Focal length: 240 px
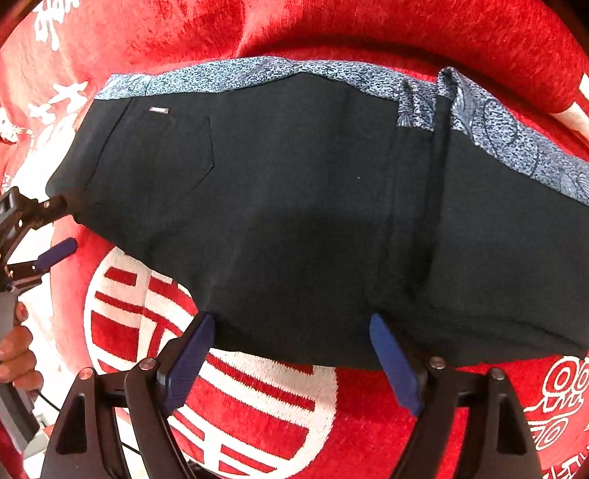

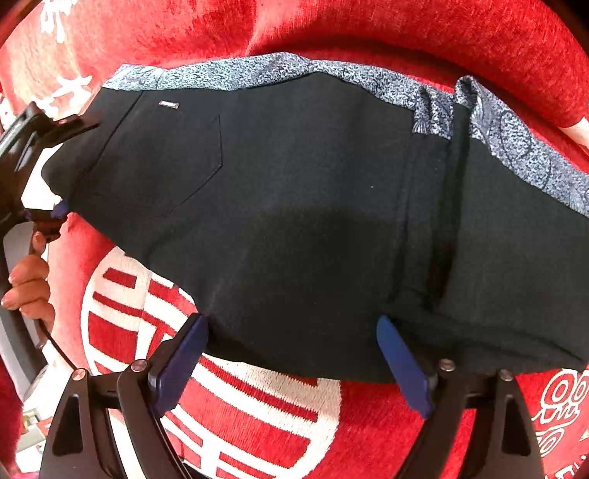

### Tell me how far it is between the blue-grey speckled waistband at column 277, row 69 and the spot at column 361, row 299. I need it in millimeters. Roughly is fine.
Straight line: 171 mm.

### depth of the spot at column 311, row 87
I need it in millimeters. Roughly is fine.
Somewhere near 141 mm.

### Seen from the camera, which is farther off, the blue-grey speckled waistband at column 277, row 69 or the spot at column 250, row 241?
The blue-grey speckled waistband at column 277, row 69 is the more distant one.

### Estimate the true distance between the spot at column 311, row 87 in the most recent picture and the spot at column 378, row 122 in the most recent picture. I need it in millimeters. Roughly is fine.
That's roughly 53 mm.

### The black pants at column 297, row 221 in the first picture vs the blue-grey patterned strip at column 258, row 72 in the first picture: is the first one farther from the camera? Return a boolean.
false

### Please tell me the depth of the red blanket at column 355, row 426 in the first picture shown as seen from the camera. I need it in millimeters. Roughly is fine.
I'd say 118 mm.

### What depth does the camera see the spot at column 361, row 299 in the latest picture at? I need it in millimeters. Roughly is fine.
111 mm or so.

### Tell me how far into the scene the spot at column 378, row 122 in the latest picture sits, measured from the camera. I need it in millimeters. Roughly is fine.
Maybe 129 mm.

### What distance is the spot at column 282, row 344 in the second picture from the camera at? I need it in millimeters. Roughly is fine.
I'd say 115 mm.

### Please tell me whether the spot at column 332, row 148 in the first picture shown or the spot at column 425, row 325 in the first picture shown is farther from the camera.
The spot at column 332, row 148 in the first picture shown is farther.

